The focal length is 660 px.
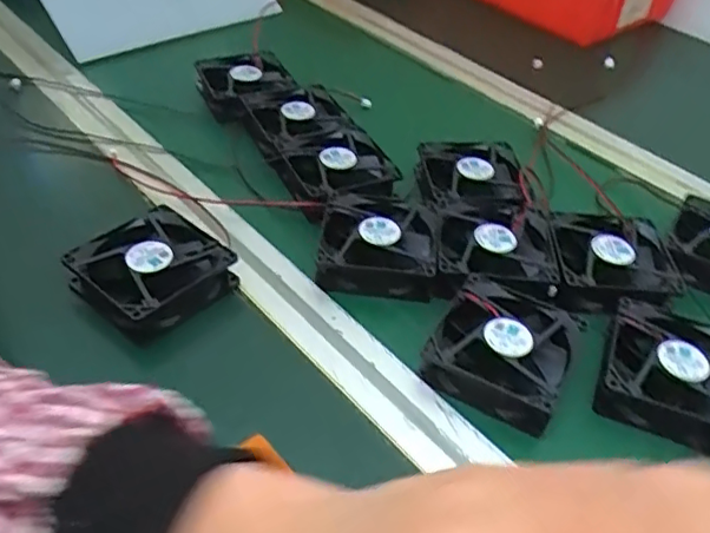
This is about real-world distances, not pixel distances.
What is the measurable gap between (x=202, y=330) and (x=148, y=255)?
0.063 meters

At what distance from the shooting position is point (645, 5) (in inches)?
31.09

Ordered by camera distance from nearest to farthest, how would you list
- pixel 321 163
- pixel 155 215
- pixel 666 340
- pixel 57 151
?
pixel 666 340, pixel 155 215, pixel 321 163, pixel 57 151

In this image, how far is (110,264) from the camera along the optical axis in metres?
0.419

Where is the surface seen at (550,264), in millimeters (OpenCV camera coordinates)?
(133, -1, 449)

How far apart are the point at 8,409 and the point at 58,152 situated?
1.301 feet

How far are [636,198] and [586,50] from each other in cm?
28.0

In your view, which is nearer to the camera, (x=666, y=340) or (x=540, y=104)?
(x=666, y=340)

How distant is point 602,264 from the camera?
1.456 ft

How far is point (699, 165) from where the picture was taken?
937mm

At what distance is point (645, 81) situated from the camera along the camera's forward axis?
849mm

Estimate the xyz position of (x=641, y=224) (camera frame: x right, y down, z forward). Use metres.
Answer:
(0.208, -0.030, 0.477)

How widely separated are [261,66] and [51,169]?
21.7 centimetres

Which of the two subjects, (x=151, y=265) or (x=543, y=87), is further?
(x=543, y=87)

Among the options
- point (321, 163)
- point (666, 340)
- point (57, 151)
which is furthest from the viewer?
point (57, 151)

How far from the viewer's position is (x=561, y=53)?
2.447 ft

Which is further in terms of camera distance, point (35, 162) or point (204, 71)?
point (204, 71)

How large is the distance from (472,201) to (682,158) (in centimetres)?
58.5

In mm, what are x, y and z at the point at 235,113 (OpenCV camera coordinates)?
(-106, -135, 583)

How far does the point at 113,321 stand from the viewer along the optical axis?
41.6 cm

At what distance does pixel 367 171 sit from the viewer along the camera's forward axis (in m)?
0.510

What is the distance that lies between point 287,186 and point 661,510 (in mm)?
445

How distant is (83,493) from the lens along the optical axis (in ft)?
0.653
